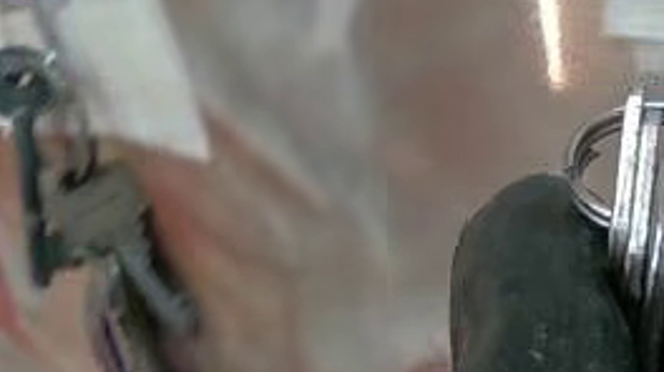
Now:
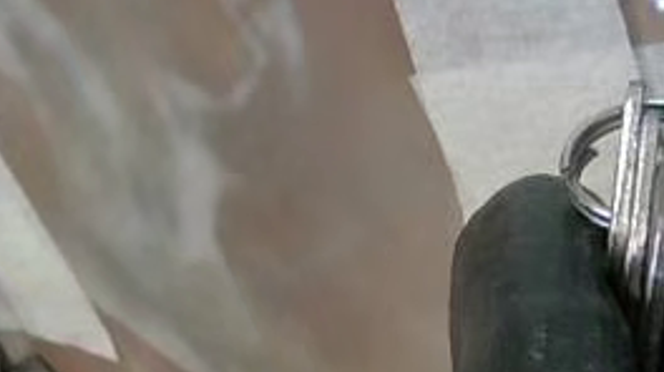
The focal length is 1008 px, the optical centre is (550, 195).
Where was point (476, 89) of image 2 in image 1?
out of view
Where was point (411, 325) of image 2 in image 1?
[526, 114]
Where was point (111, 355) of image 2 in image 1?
[203, 157]
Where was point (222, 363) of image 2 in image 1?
[321, 161]
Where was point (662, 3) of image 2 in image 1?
out of view
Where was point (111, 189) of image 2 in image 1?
out of view
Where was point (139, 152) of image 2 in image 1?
out of view
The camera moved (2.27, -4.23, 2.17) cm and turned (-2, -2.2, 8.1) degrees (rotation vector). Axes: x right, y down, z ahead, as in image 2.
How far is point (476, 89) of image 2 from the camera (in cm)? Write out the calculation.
Same point in image 1: out of view, so can't triangulate
Depth ≈ 13.1 cm
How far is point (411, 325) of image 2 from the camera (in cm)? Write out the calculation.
Same point in image 1: (526, 114)
Lens distortion: small
With the camera's turn undone = (526, 114) rotated by (2, 2.2, -8.1) degrees = (551, 80)
Shift in y = 80 − 325 = -245 px
Pixels from centre = 80 − 195 = -115 px
Depth = (focal length × move down − pixels from centre × move ahead) / shift = (1008 × (-4.23) − (-115) × 2.17) / (-245) = (-4263.84 − (-249.55)) / (-245) = -4014.29 / (-245) = 16.4 cm
